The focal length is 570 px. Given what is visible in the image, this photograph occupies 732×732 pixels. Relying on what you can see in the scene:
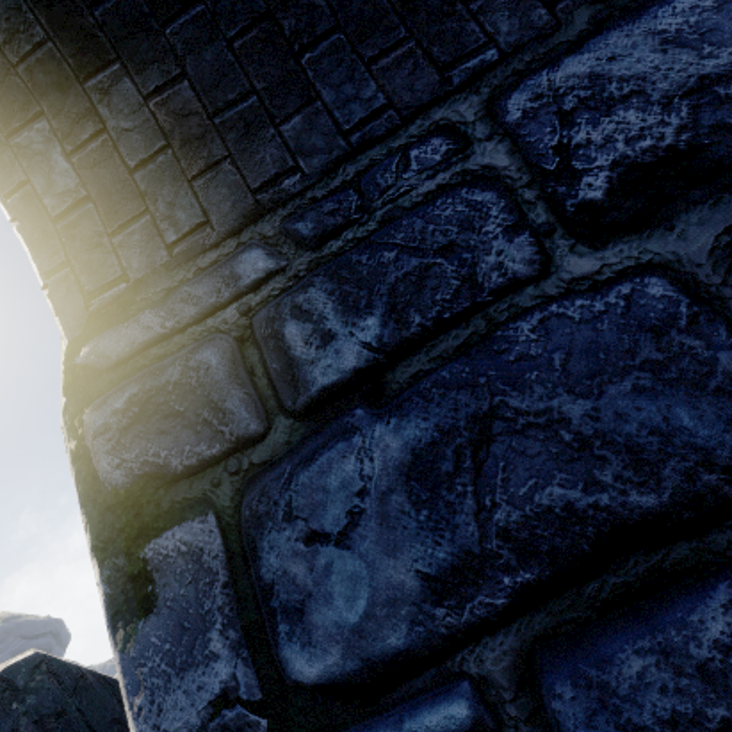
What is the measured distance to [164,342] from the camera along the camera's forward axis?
173 cm

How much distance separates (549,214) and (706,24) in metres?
0.65

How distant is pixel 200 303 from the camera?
68.4 inches

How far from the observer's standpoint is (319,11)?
6.02 ft

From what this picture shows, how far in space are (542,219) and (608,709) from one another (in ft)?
3.70

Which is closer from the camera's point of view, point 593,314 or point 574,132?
point 593,314

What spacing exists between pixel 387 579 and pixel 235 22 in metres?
1.78

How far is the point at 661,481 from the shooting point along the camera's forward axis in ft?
4.35

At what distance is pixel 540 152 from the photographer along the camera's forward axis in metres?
1.62

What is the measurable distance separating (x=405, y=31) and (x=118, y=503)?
1.70 m

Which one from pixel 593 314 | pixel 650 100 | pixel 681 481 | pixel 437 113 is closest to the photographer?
pixel 681 481

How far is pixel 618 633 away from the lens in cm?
126

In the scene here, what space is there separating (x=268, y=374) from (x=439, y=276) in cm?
55

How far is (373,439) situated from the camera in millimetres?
1491

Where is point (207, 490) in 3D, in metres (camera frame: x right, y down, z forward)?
(-0.45, 0.35, 1.55)

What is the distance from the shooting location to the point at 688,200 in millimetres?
1494

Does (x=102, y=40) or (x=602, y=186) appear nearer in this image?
(x=602, y=186)

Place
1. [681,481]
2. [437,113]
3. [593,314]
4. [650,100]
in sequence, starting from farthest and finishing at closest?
[437,113]
[650,100]
[593,314]
[681,481]

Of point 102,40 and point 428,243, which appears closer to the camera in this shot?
point 428,243

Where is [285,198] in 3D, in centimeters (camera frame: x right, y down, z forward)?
(-26, -53, 178)

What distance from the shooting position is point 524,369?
1460 millimetres

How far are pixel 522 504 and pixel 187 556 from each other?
2.87 ft

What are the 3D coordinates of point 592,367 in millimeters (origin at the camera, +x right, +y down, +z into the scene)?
(522, 3, 1427)
